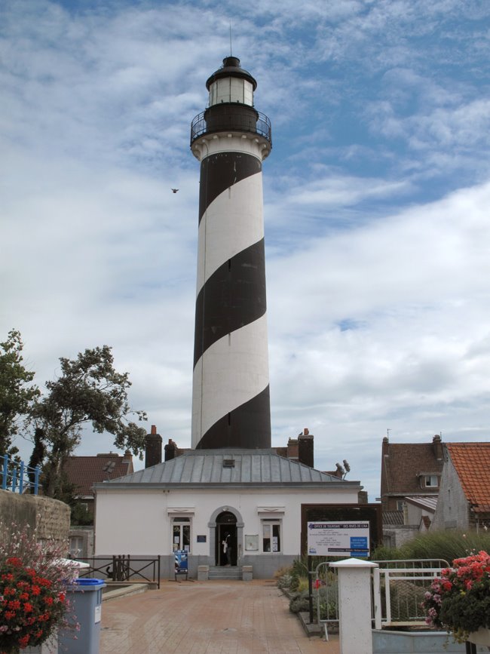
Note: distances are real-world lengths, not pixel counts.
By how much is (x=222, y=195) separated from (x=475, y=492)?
16.1 metres

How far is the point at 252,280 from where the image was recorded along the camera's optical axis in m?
29.9

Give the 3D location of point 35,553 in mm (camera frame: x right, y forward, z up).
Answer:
(-2325, 8281, -2504)

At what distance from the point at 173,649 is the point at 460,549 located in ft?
19.1

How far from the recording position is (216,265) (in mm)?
29906

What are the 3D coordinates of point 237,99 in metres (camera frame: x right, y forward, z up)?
(-0.34, 32.03, 9.75)

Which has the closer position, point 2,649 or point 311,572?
point 2,649

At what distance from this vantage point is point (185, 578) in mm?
25469

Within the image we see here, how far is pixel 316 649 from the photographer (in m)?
10.9

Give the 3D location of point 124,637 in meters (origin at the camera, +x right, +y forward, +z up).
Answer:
(-1.92, 11.95, -4.95)

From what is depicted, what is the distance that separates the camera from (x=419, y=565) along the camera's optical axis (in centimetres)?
1431

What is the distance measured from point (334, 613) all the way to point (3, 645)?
6.65m

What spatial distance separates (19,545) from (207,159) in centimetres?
2477

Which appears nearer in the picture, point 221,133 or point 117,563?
point 117,563

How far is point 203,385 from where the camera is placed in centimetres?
2922

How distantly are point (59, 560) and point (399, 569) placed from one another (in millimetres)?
5167

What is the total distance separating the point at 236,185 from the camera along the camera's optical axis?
30734 millimetres

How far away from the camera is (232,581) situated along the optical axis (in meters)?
24.7

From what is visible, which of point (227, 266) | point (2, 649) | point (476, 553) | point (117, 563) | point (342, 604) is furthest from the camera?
point (227, 266)

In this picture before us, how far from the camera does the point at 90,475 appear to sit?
47.8 m

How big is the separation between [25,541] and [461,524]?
14.4 m

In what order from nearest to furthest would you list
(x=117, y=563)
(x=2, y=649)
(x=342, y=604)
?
(x=2, y=649) → (x=342, y=604) → (x=117, y=563)

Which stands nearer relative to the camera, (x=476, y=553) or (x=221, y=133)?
(x=476, y=553)
